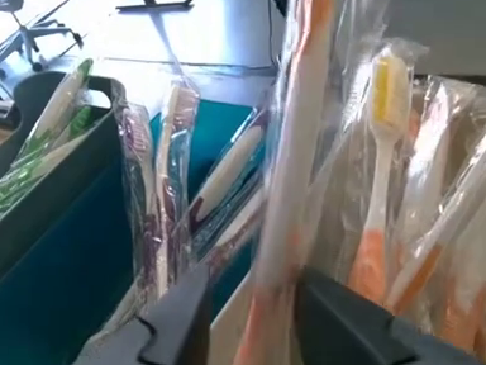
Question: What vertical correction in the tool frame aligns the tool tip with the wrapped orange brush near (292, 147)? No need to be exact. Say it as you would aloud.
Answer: Up: three centimetres.

